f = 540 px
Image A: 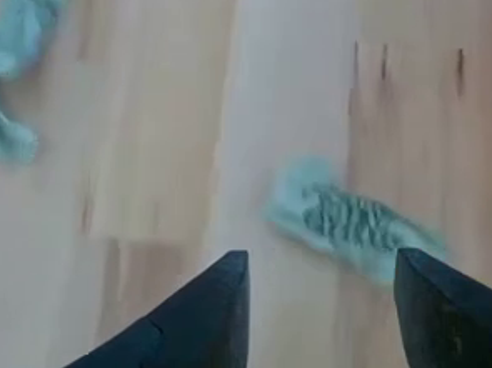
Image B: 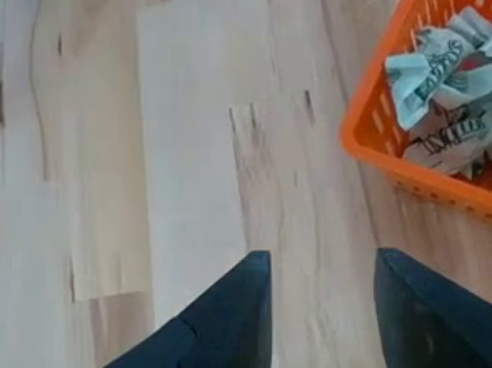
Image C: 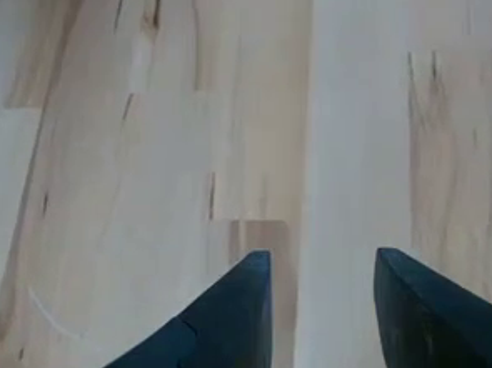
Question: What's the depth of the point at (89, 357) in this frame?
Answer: 8.7 in.

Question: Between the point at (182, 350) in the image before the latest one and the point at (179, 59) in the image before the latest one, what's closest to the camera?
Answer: The point at (182, 350) in the image before the latest one.

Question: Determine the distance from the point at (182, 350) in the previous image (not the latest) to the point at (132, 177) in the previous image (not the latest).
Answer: 7.9 in.

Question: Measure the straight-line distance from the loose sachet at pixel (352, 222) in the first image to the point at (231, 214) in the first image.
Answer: 1.5 in.

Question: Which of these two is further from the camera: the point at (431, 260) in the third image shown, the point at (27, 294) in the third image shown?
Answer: The point at (27, 294) in the third image shown.

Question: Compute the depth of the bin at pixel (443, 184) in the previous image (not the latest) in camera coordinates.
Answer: 6.4 in.

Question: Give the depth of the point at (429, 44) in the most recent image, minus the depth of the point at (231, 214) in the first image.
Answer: 2.3 in.

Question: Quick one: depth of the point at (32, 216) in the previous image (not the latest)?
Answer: 10.5 in.

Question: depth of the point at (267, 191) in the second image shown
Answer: 9.4 in.

